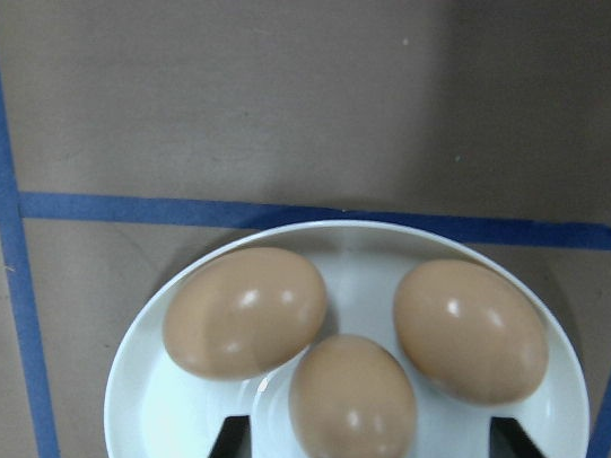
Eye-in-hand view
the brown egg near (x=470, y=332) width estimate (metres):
0.055
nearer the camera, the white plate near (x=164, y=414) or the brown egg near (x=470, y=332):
brown egg
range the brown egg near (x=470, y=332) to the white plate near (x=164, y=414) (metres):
0.126
